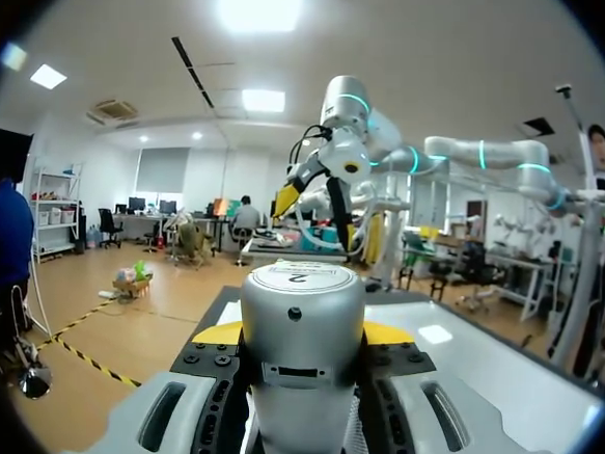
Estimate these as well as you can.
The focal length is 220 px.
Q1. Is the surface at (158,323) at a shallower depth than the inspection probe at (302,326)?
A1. No

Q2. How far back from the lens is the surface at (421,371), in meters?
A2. The range from the camera to the surface at (421,371) is 0.05m.

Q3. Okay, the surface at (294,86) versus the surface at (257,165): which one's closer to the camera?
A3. Of the surface at (257,165) and the surface at (294,86), the one nearer the lens is the surface at (294,86).

